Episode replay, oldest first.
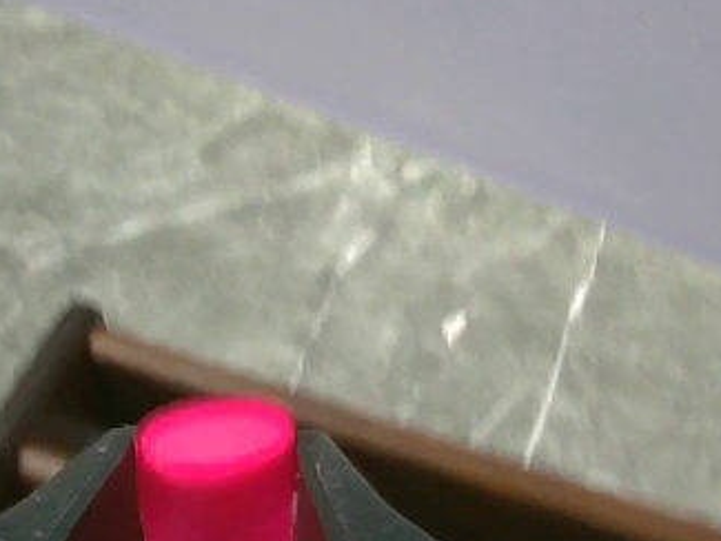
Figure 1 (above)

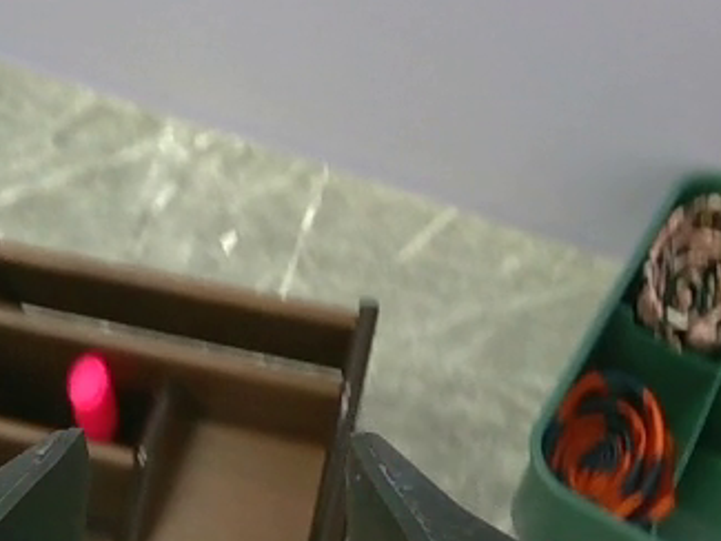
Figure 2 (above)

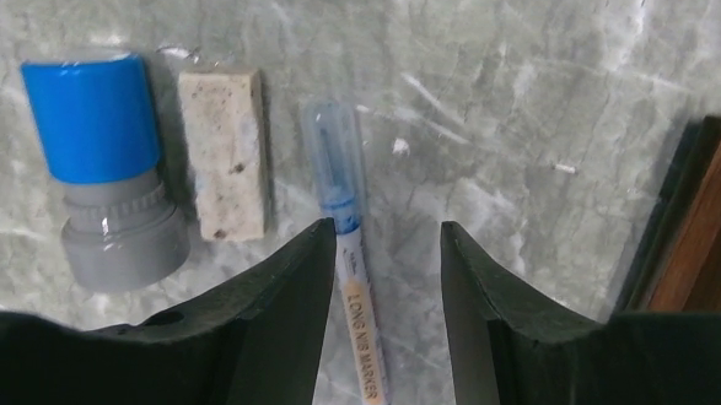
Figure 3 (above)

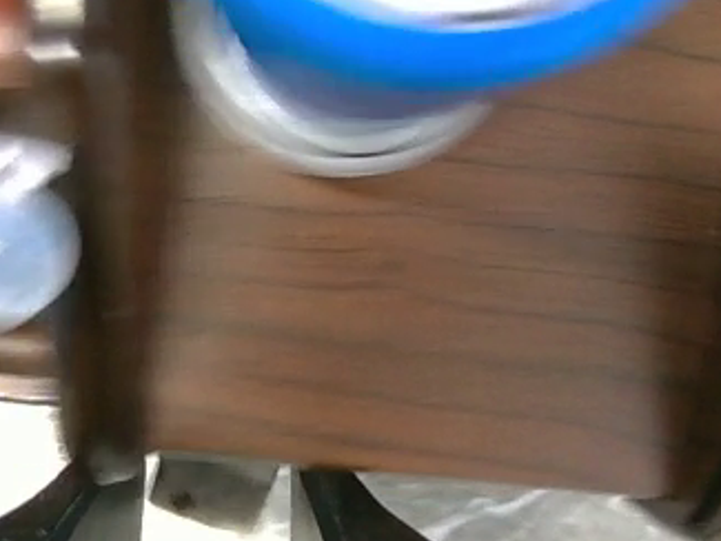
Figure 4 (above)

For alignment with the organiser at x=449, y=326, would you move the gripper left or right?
right

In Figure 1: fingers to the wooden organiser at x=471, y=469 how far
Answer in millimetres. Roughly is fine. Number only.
67

